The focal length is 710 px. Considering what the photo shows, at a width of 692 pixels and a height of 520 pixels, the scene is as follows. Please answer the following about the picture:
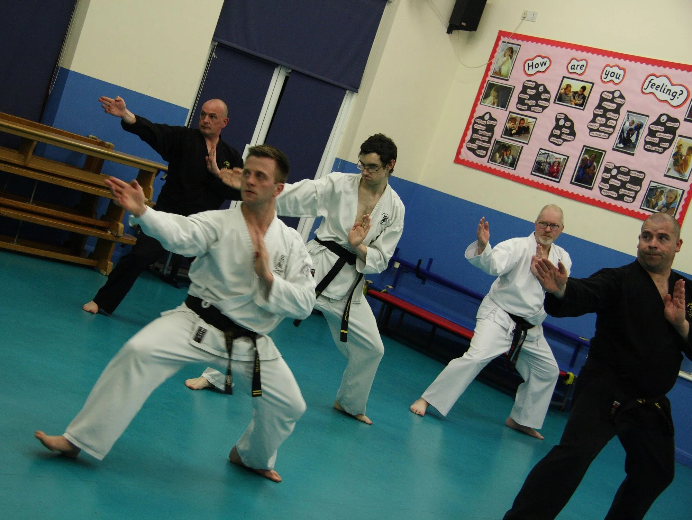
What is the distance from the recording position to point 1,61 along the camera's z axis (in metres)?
5.26

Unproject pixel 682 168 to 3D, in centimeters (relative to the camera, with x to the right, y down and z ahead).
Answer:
(292, -79, 613)

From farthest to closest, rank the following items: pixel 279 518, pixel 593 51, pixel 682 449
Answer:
pixel 593 51 → pixel 682 449 → pixel 279 518

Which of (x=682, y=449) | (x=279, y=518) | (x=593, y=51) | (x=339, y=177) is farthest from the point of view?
(x=593, y=51)

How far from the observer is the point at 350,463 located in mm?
3344

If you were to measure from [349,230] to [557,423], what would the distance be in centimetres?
293

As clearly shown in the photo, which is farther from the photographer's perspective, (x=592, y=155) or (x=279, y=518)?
(x=592, y=155)

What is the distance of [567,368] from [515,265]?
1935mm

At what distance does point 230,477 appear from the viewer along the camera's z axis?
276cm

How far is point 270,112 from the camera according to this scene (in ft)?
21.7

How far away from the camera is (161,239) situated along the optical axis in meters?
2.43

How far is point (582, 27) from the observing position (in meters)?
6.81

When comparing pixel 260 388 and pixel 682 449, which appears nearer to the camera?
pixel 260 388

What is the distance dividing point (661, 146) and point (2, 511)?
19.5 ft

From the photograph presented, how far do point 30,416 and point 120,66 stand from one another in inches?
144

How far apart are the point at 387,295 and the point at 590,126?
2512 millimetres

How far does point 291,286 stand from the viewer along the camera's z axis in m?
2.62

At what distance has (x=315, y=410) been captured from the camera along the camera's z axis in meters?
3.95

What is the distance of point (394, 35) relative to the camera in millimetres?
6941

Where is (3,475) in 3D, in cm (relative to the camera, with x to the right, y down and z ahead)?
(-106, 67, 218)

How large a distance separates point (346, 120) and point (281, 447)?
4450 mm

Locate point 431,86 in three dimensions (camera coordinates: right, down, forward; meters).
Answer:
(0.91, -1.85, 7.50)

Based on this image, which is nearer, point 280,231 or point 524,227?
point 280,231
